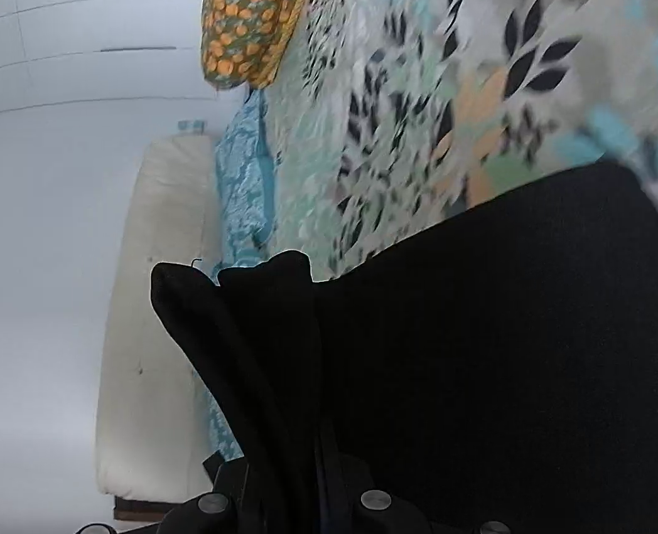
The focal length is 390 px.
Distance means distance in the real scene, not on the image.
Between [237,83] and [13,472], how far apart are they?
161.7 centimetres

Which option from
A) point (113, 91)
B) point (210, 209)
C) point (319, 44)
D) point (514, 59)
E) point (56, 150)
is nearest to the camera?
point (514, 59)

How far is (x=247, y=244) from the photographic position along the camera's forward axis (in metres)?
1.116

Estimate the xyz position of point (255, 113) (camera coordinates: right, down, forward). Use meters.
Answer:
(-0.266, -0.596, 1.385)

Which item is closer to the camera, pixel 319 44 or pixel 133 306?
pixel 319 44

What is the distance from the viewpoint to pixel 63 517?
3.055ft

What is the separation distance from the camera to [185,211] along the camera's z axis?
152.1cm

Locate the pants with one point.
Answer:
[503, 386]

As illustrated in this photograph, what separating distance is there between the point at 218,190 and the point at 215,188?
0.059 feet

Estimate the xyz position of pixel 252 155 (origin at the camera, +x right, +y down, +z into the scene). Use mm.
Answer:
(-255, -390, 1276)

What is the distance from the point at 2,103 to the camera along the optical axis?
70.37 inches

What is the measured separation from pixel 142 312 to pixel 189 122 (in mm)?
1363

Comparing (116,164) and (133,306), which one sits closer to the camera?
(133,306)

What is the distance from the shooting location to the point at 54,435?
1.067m

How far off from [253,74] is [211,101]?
4.603ft

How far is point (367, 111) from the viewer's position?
0.484 metres

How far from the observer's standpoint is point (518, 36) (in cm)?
20.9

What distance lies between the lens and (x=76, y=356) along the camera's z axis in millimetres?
1255
